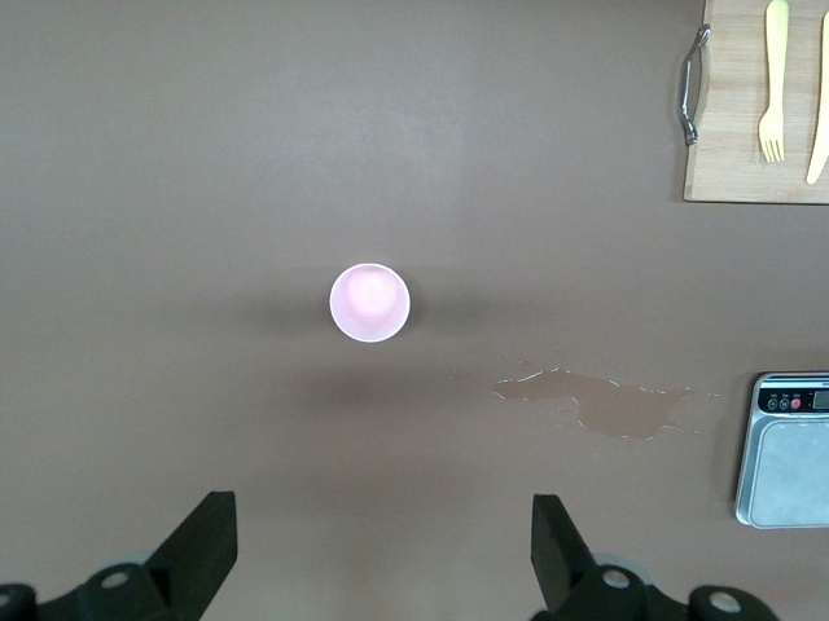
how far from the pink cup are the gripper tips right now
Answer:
40.3 cm
